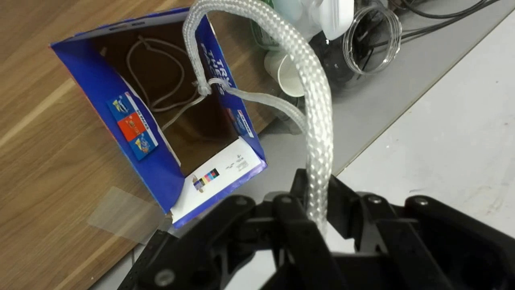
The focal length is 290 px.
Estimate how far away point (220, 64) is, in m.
0.381
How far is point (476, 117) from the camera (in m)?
0.429
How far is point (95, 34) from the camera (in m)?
0.348
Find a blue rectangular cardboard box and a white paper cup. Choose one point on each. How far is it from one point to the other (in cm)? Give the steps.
Blue rectangular cardboard box: pixel (185, 192), depth ≈ 44.3 cm
White paper cup: pixel (279, 67), depth ≈ 53.3 cm
Gap across the image ≈ 26.0 cm
Depth gap = 53.3 − 44.3 = 9.0 cm
Distance = √(gap across the image² + depth gap²) = √(26.0² + 9.0²) = 27.5 cm
